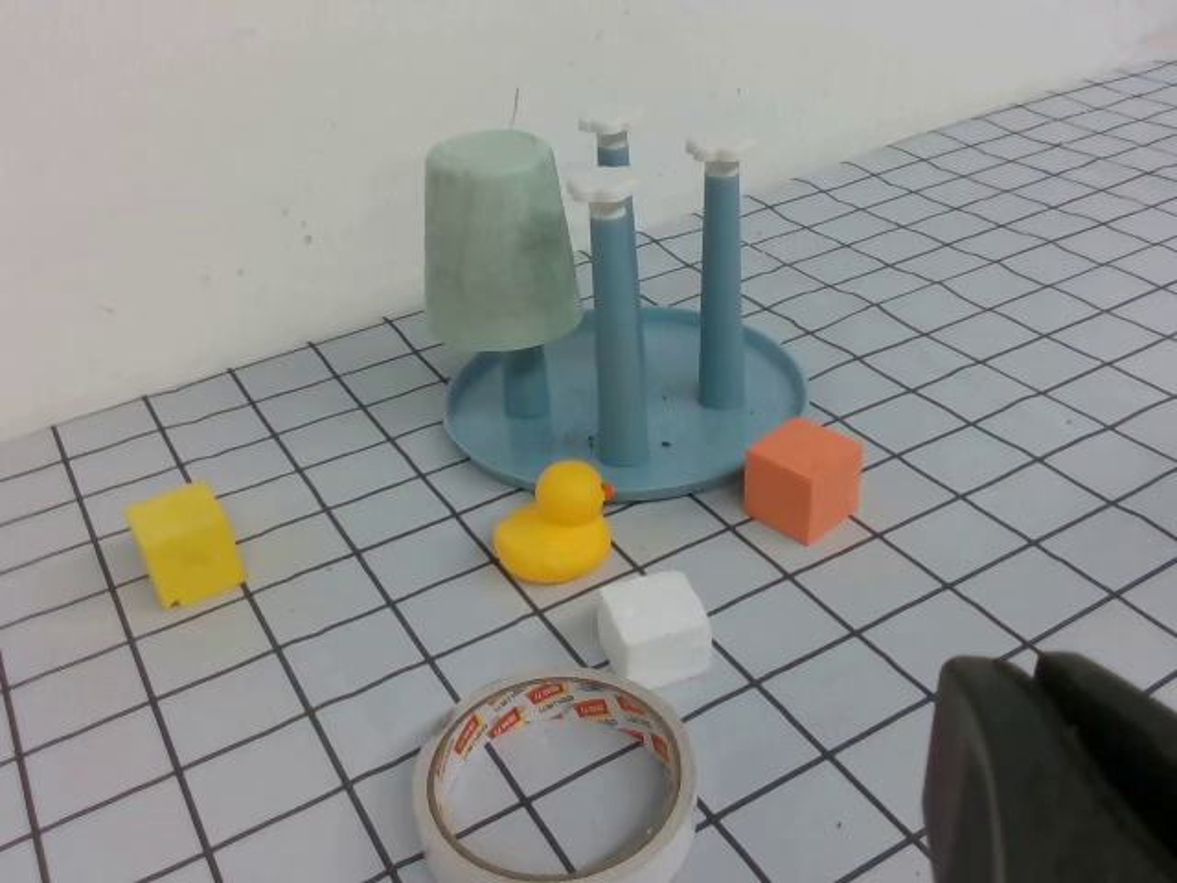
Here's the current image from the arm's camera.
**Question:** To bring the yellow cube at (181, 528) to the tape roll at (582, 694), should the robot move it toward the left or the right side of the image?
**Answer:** right

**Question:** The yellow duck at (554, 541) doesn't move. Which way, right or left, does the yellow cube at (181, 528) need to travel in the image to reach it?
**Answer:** right

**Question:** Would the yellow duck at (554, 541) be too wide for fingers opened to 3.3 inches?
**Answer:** No

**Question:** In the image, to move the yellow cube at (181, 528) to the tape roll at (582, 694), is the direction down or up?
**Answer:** down

